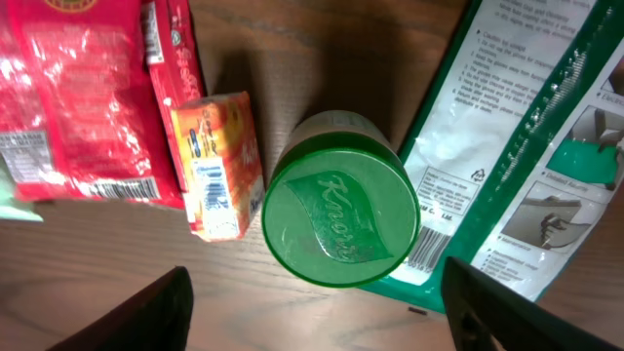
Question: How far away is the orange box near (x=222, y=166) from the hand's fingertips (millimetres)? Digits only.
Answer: 87

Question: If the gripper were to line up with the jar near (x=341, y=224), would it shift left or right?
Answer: right

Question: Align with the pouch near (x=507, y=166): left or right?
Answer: right

